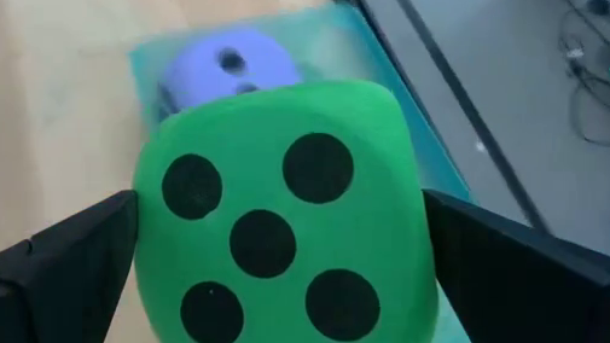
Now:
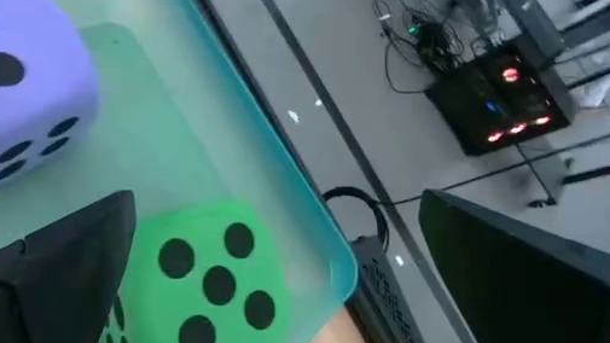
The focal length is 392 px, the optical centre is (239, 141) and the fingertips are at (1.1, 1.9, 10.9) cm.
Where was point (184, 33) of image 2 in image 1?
[368, 68]
